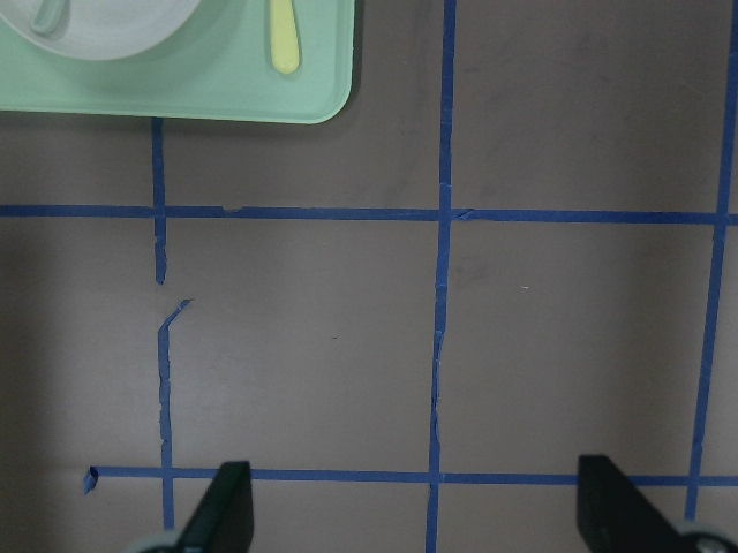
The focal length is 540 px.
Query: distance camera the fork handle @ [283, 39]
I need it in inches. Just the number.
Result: 17.3
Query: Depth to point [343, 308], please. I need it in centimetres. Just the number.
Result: 47.0
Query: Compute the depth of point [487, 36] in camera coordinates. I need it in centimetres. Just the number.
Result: 44.0
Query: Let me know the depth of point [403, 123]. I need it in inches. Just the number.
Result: 17.7
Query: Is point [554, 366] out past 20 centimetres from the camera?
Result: Yes.
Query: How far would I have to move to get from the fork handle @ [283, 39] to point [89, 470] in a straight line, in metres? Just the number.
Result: 0.419
